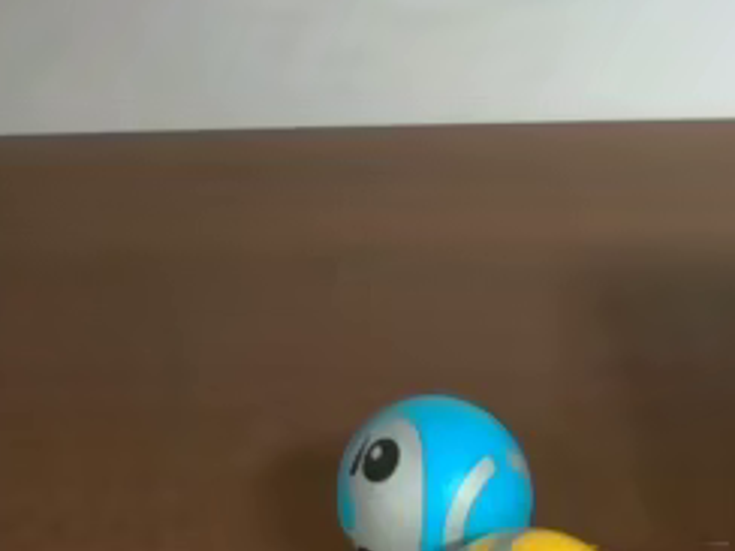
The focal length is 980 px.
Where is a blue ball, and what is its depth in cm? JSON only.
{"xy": [435, 480], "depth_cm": 27.6}
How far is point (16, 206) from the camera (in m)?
0.547
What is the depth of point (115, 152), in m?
0.604
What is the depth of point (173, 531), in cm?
33.2
